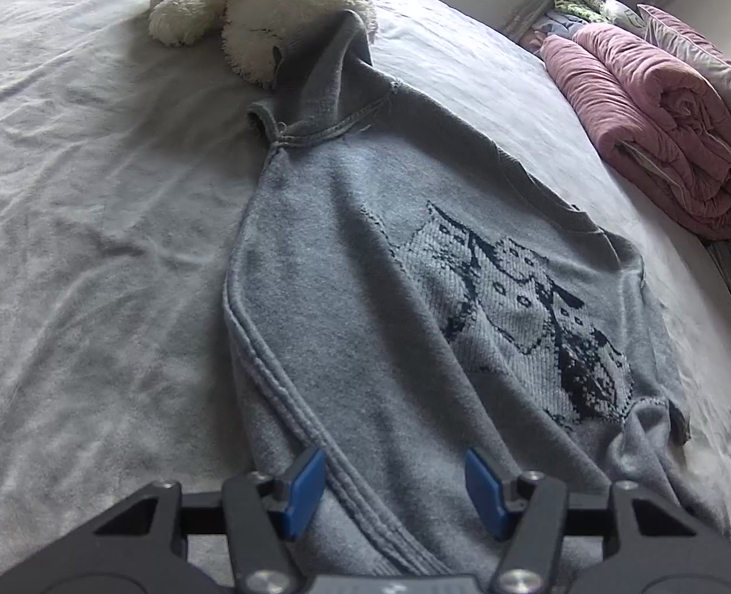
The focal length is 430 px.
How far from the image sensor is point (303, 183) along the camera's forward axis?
10.86 inches

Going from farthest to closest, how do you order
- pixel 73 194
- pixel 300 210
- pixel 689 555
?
pixel 300 210, pixel 73 194, pixel 689 555

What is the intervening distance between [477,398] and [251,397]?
0.114 m

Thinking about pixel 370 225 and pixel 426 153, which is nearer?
pixel 370 225

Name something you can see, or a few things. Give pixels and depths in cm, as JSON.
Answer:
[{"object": "rolled pink quilt", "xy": [664, 127], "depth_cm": 70.3}, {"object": "white plush toy", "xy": [243, 11], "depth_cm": 30.1}, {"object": "grey knit sweater", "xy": [376, 294], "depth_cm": 23.8}]

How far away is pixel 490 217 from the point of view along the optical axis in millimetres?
361

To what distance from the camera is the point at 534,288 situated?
12.80 inches

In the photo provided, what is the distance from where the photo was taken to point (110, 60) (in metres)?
0.282

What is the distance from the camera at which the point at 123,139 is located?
0.238 metres

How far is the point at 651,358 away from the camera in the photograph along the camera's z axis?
1.064 ft

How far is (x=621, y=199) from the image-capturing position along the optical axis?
0.633 metres

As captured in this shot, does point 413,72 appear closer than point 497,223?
No

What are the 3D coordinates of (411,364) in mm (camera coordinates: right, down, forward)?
(24, 34, 219)

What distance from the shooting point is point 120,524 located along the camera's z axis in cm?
7.3

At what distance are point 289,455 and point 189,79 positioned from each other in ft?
1.018

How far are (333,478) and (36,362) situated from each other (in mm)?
138

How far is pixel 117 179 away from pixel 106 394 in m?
0.134

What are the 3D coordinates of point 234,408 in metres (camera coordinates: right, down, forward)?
(-0.057, 0.047, 0.176)
